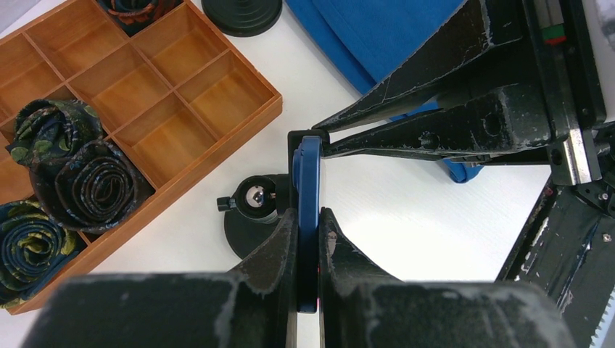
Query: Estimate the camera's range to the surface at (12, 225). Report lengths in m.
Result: 0.311 metres.
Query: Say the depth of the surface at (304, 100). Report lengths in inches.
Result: Estimated at 16.6 inches.
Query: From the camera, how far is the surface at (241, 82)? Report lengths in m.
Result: About 0.416 metres from the camera.
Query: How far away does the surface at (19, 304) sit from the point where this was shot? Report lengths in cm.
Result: Roughly 29.2 centimetres.
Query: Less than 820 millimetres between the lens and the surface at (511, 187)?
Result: yes
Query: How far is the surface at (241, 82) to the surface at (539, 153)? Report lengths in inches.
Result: About 14.2 inches.
